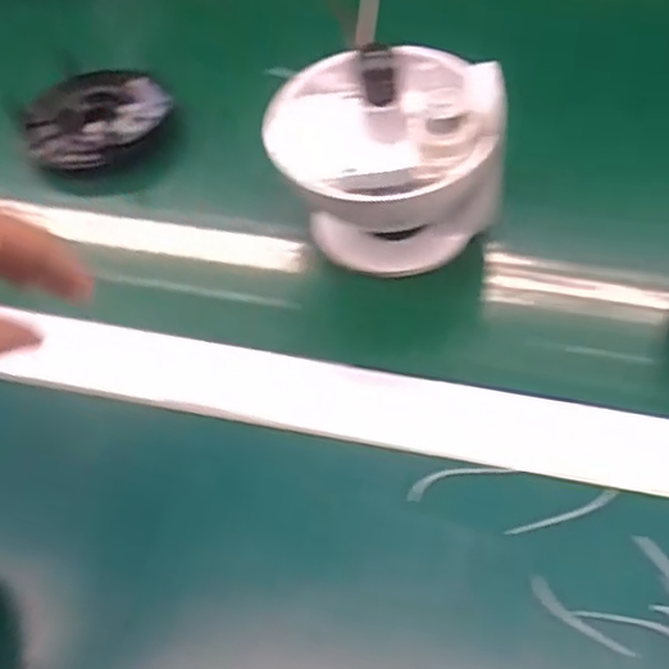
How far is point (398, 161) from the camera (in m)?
0.378
